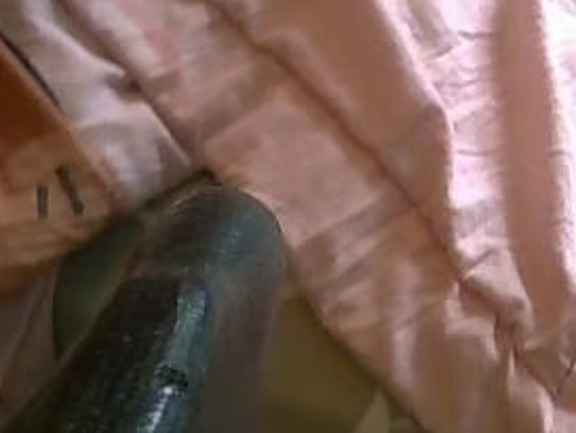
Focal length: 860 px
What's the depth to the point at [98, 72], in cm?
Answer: 34.4 cm
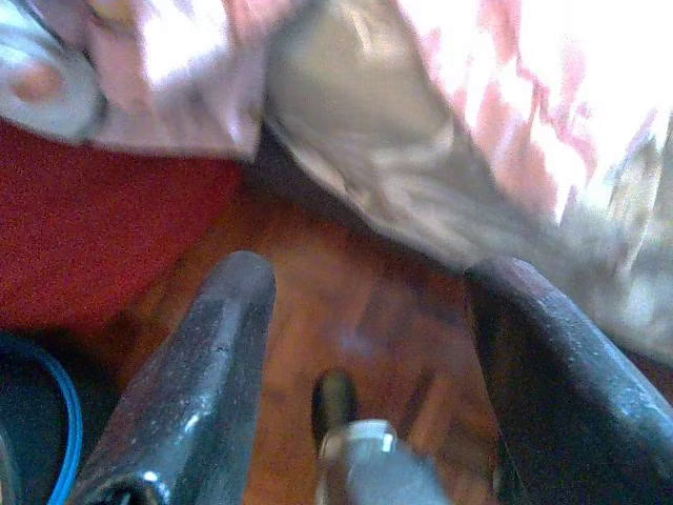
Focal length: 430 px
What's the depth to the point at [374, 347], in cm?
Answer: 66.6 cm
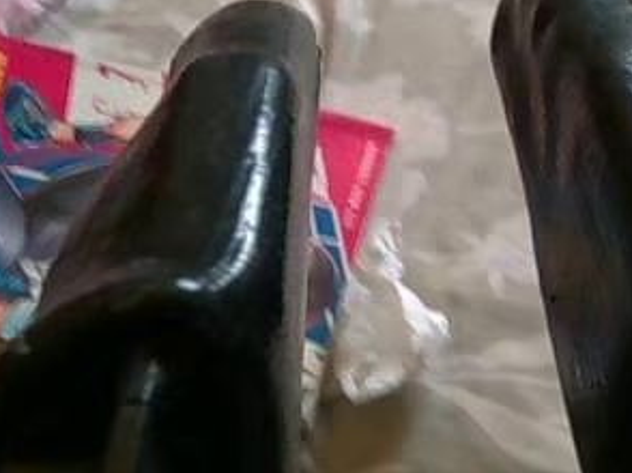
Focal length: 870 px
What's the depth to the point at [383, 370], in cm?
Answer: 32.3 cm
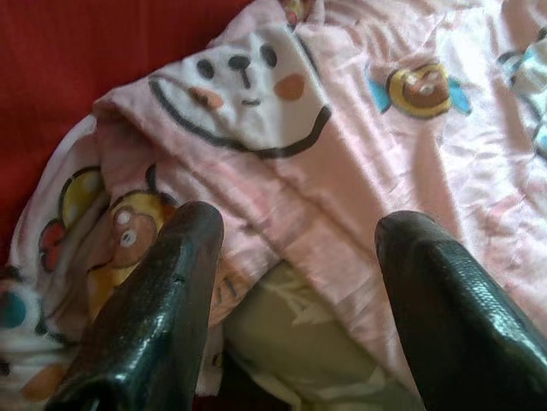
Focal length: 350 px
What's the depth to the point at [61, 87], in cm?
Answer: 29.8 cm
